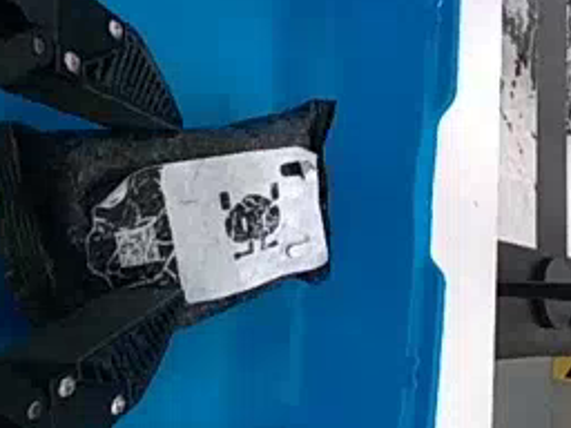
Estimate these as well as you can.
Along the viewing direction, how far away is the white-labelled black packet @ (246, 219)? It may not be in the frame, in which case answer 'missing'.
Roughly 20.4cm.
